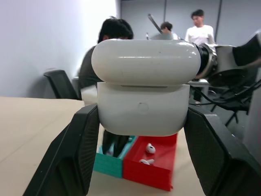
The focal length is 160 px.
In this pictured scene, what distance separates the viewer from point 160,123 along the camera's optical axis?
0.087m

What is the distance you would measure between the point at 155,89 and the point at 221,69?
0.950 feet

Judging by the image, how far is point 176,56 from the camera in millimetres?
76

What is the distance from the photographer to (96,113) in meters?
0.089

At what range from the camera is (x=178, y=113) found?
86mm

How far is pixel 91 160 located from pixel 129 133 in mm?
26

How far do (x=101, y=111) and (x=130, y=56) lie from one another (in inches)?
1.33

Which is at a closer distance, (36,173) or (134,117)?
(36,173)

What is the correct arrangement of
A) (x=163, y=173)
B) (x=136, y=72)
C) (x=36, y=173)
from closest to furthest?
1. (x=36, y=173)
2. (x=136, y=72)
3. (x=163, y=173)

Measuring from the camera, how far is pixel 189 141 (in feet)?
0.282

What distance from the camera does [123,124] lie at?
89 mm

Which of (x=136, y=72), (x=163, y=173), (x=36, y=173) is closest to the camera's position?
(x=36, y=173)

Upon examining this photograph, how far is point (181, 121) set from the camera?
8.7 cm

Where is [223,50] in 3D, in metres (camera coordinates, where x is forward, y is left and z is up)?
(0.316, -0.187, 0.098)

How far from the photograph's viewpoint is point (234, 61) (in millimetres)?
309

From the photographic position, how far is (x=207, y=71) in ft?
1.042

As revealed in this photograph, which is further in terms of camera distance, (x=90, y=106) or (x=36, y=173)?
(x=90, y=106)

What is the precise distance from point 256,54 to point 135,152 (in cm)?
29.9

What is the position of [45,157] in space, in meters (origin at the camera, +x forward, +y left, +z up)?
(0.060, 0.032, -0.022)

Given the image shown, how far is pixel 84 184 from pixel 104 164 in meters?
0.246

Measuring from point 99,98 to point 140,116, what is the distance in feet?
0.081

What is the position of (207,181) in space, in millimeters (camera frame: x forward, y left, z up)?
(68, -33, -35)

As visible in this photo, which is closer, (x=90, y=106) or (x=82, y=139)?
(x=82, y=139)
